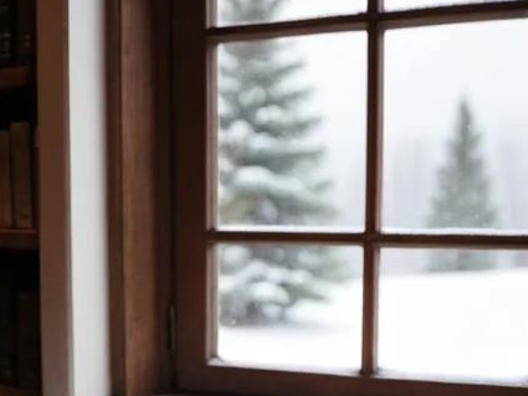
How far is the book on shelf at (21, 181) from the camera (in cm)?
126.8
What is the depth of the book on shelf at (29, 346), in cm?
129.4
